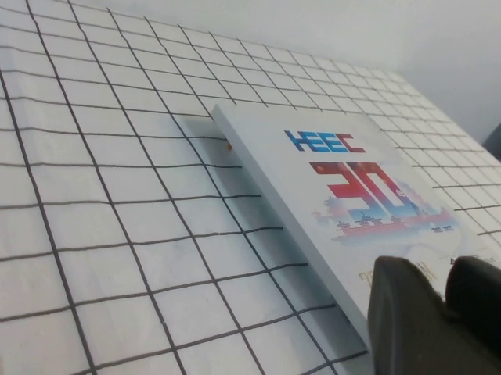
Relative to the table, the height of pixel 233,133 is 2.6 cm.
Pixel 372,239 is 3.0 cm above the table.
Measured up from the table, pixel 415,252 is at 3.0 cm.
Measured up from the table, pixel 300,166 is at 2.9 cm.
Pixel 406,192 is 3.1 cm above the table.
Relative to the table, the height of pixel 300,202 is 2.9 cm.
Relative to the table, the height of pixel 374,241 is 3.0 cm.
